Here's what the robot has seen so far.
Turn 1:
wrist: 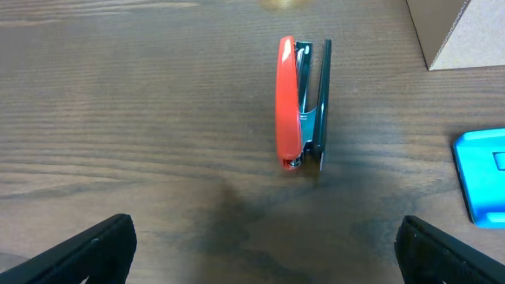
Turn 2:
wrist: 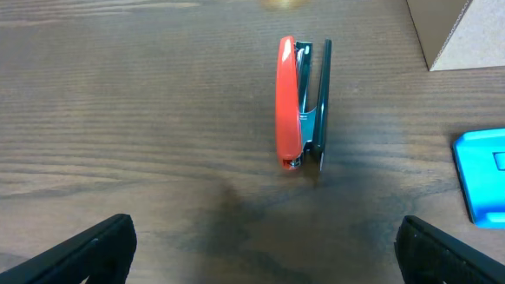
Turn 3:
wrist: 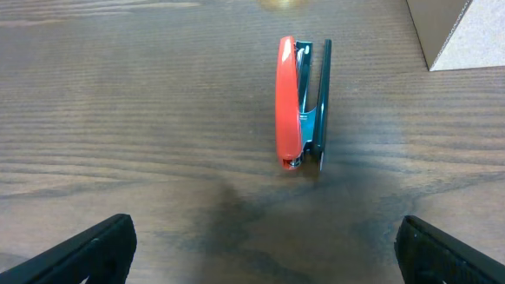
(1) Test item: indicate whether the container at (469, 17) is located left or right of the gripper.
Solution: right
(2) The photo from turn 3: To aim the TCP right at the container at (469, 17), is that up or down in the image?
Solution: up
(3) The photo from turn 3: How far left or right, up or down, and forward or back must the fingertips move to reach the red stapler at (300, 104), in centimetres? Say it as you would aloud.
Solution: three centimetres right, zero centimetres up, eleven centimetres forward
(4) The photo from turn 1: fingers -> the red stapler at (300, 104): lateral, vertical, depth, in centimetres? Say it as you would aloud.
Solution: three centimetres right, zero centimetres up, eleven centimetres forward
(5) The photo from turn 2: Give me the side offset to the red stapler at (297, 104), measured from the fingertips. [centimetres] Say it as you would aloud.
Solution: two centimetres right
